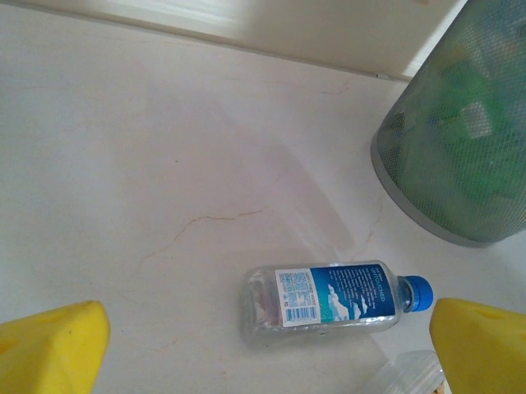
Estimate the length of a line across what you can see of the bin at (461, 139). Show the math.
Physical size ~ 23.1 cm
Opposite edges: (448, 28), (448, 240)
Size in pixels = 240 - 28 = 212 px
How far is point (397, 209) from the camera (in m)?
0.39
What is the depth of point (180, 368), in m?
0.23
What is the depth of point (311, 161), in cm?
38.9
